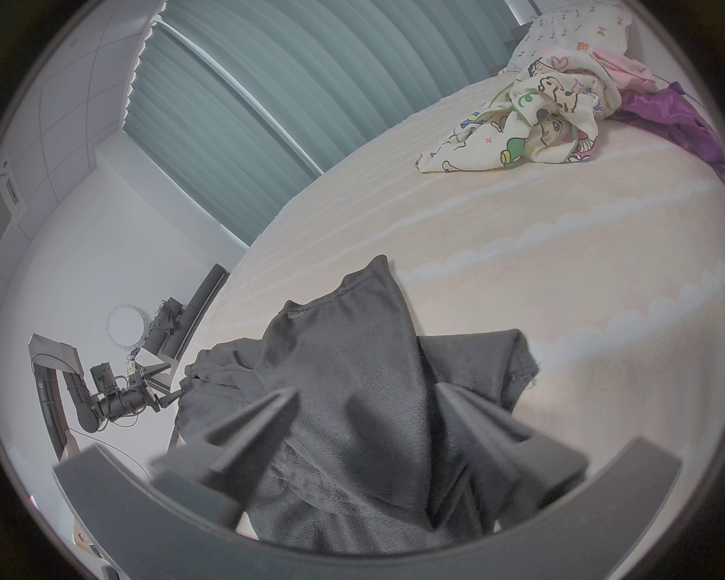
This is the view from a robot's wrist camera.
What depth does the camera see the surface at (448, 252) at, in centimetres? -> ~14.6 centimetres
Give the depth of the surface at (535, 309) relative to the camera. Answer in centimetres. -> ~8.5 centimetres
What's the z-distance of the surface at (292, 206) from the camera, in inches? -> ~40.6 inches
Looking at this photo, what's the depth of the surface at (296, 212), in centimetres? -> ~76.2 centimetres
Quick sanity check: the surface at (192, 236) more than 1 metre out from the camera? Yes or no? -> yes
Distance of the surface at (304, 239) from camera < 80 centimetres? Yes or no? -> yes
